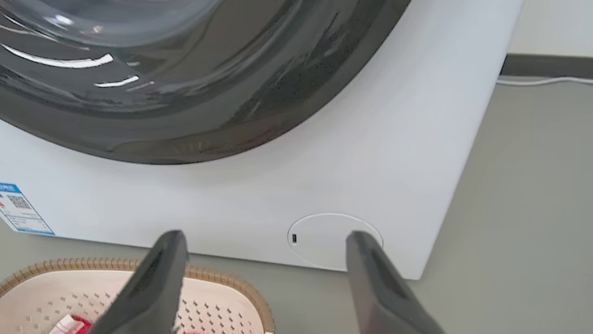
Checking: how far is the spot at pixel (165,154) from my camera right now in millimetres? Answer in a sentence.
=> The distance between the lens and the spot at pixel (165,154) is 385 mm.
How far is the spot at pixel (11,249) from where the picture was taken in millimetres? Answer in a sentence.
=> Seen from the camera, the spot at pixel (11,249) lies at a depth of 618 mm.
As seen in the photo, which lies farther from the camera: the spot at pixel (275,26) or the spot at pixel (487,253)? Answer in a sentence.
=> Between the spot at pixel (275,26) and the spot at pixel (487,253), the object deeper in the scene is the spot at pixel (487,253).
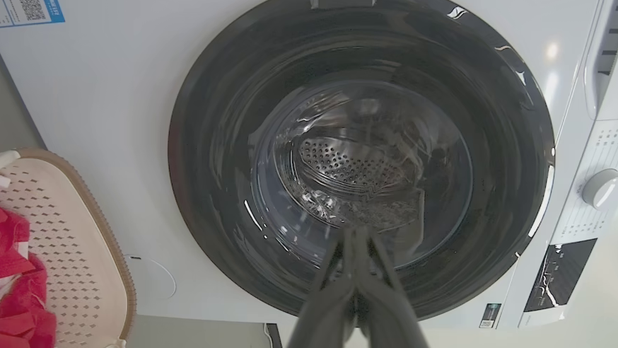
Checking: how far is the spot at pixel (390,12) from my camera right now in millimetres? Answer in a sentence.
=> The distance between the lens and the spot at pixel (390,12) is 397 mm.
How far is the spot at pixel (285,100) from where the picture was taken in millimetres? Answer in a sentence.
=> Seen from the camera, the spot at pixel (285,100) lies at a depth of 493 mm.
